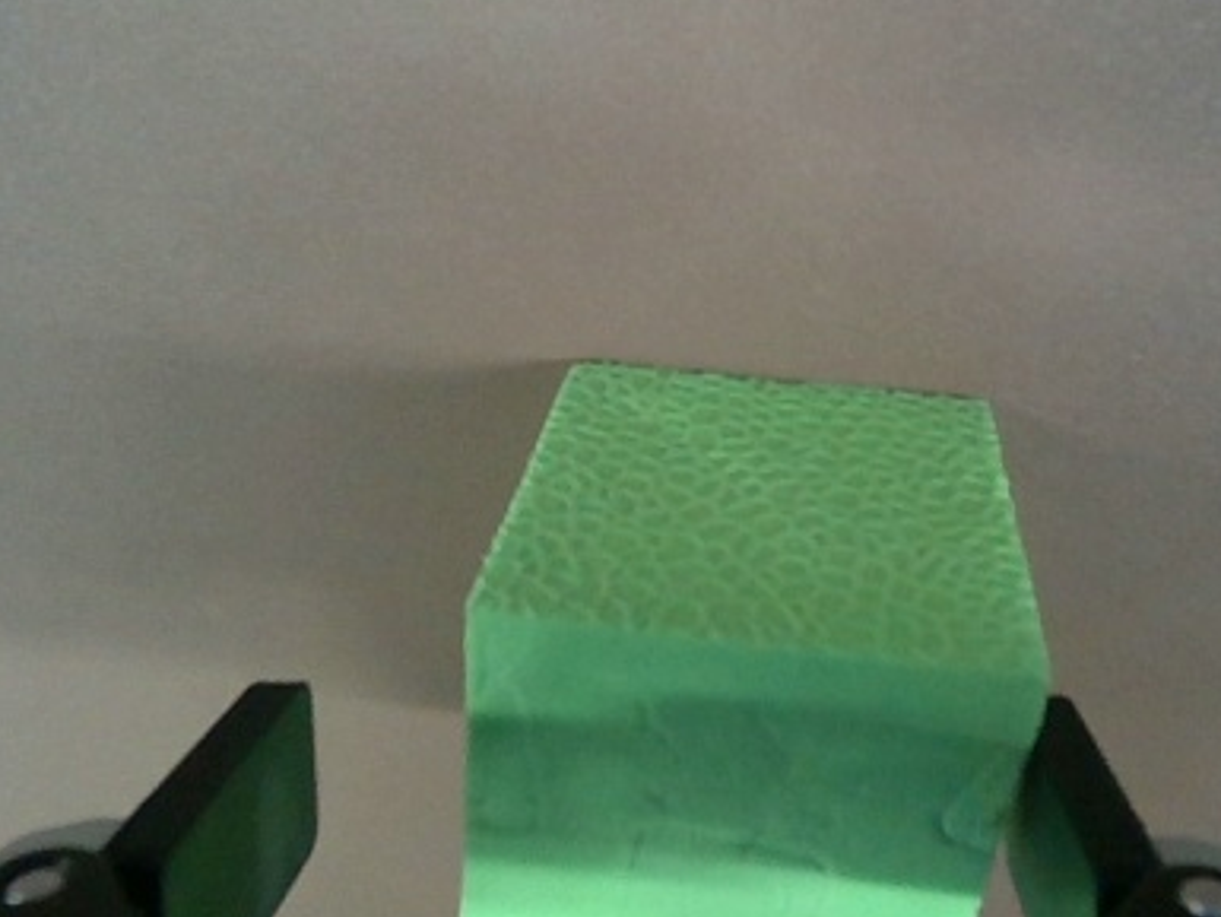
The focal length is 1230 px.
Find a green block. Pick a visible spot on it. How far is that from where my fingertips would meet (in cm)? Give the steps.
Where the fingertips would meet: pixel (662, 761), depth ≈ 16.4 cm
Green block: pixel (762, 648), depth ≈ 12.6 cm
Forward = object depth - fingertip depth = 12.6 - 16.4 = -3.8 cm
Right of the fingertips ≈ 1.3 cm
Down from the fingertips ≈ -2.6 cm
Distance = sqrt(forward^2 + right^2 + down^2) = sqrt((-3.8)^2 + 1.3^2 + (-2.6)^2) = 4.8 cm
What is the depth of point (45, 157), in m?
0.17
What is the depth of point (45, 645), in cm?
20.9
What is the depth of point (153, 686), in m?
0.21
